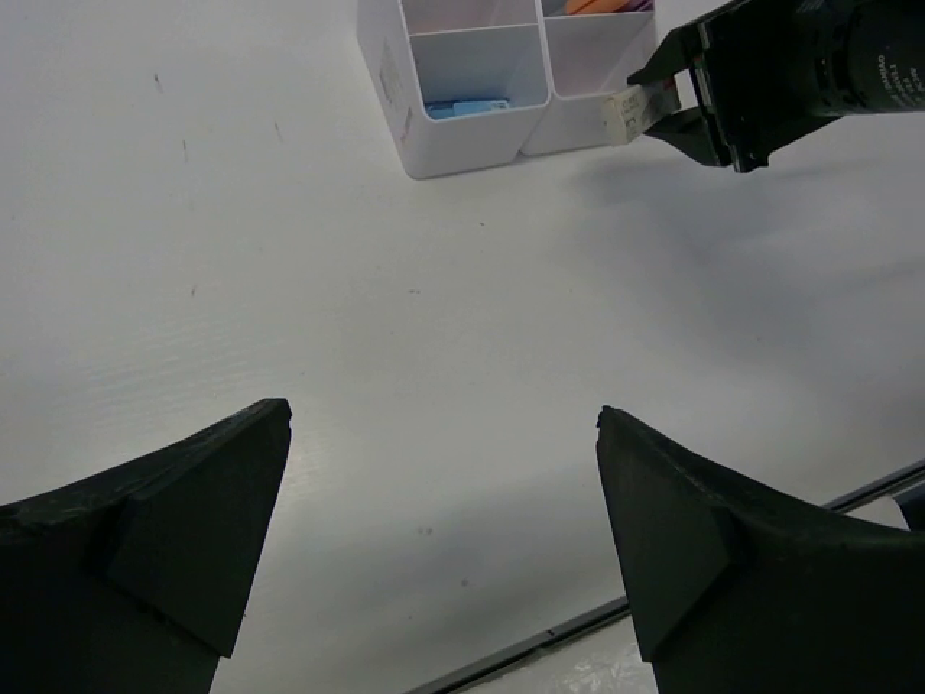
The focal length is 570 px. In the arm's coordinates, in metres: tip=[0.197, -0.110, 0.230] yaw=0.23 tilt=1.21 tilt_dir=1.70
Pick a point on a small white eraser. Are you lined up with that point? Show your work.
Small white eraser: pixel (633, 109)
Spot straight below the gripper: (362, 483)
Error right in the picture ≈ 0.143 m
Error up in the picture ≈ 0.223 m
Picture right, in the arm's axes = (cos(yaw), sin(yaw)) = (cos(0.23), sin(0.23)) = (0.974, 0.228)
Picture up, in the arm's axes = (-sin(yaw), cos(yaw)) = (-0.228, 0.974)
Move = error right · picture right + error up · picture up = 0.143 · (0.974, 0.228) + 0.223 · (-0.228, 0.974) = (0.088, 0.250) m
New position = tip + move = (0.197, -0.110) + (0.088, 0.250) = (0.285, 0.140) m
Length of the move = √(0.088² + 0.250²) = 0.265 m
Lined up (within 0.02 m)? 0.265 ≥ 0.02, so no
